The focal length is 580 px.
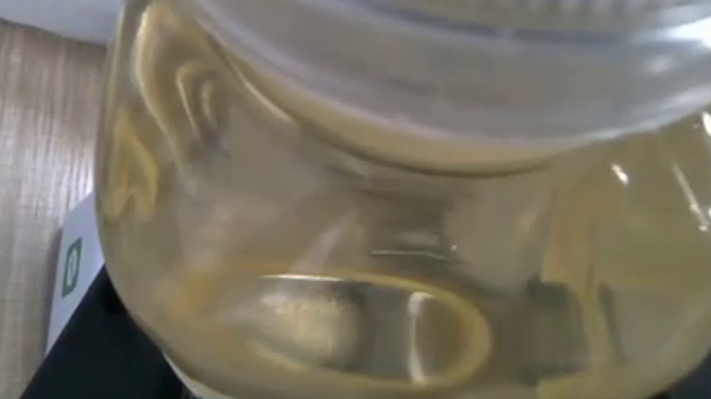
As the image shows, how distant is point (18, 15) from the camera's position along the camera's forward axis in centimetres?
20.4

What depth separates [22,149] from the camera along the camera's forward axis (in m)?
0.191

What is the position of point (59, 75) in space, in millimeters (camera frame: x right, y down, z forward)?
(-112, -47, 207)

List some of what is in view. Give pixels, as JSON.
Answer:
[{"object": "scanner", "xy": [76, 274]}, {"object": "bottle", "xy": [429, 232]}]

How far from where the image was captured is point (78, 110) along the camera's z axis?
0.209m

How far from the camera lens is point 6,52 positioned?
0.197 meters

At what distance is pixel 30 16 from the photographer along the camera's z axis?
8.14 inches

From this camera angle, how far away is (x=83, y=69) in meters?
0.214

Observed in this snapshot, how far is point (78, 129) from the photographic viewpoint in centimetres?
20.9

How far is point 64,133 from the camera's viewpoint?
20.4 centimetres
